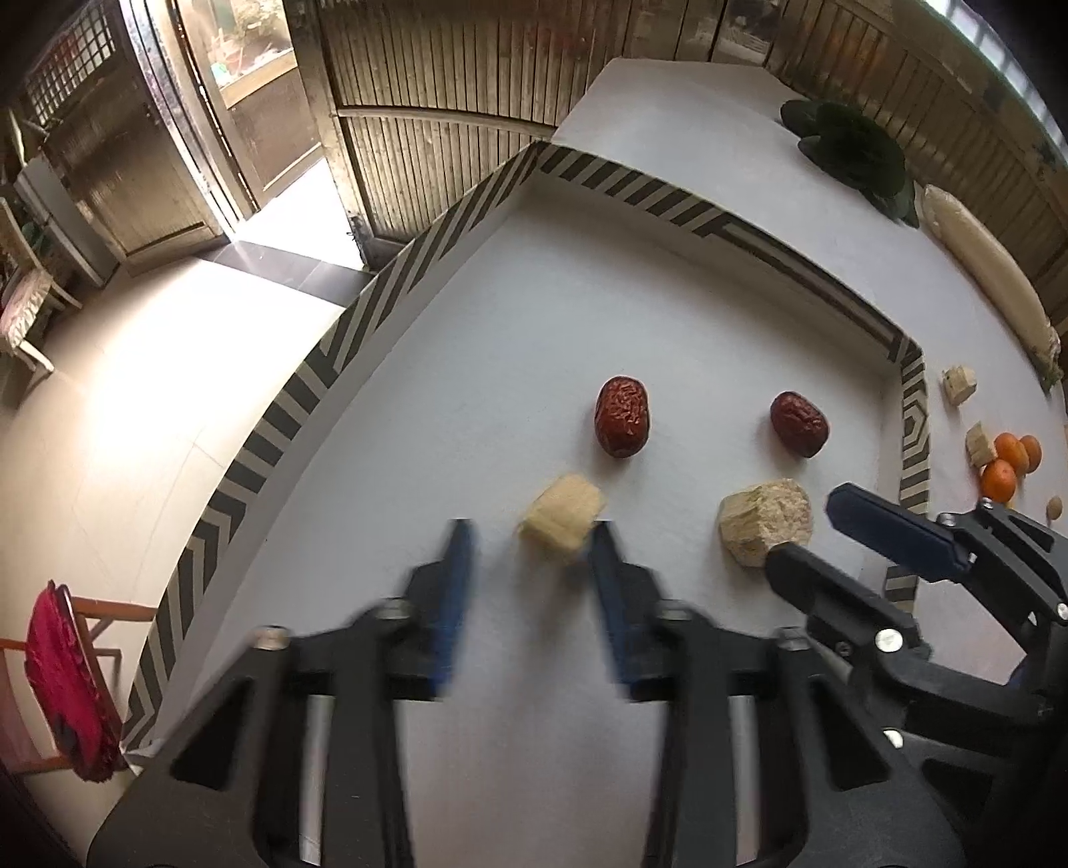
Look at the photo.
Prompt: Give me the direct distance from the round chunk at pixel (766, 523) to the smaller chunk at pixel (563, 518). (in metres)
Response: About 0.067 metres

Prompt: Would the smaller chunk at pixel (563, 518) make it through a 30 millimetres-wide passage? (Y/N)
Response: Y

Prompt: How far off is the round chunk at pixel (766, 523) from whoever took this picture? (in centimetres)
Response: About 11.4 centimetres

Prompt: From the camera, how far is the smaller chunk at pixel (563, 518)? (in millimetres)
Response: About 108 millimetres

